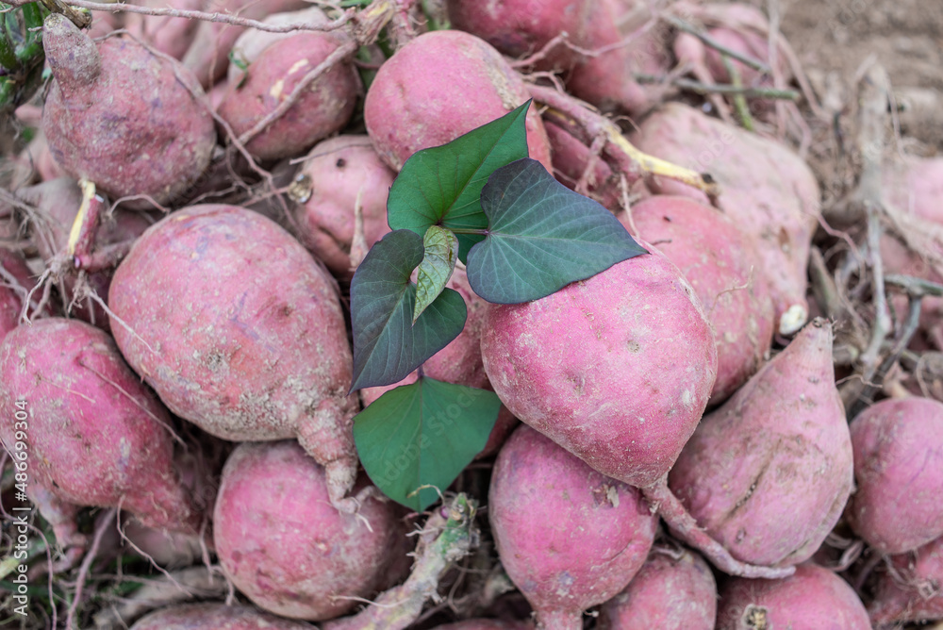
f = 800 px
> i wonder if the green leaf located at (541, 236) is wider than 5 centimeters
Yes
> Grasp planning: width of the sweet potato located at (239, 333)? Measure in centimeters. Digits only.
9.7
> What's the biggest dimension of the sweet potato located at (239, 333)? Measure in centimeters. Digits only.
15.2
> Quick one: depth of the sweet potato located at (239, 333)? Measure in centimeters. Digits only.
37.2
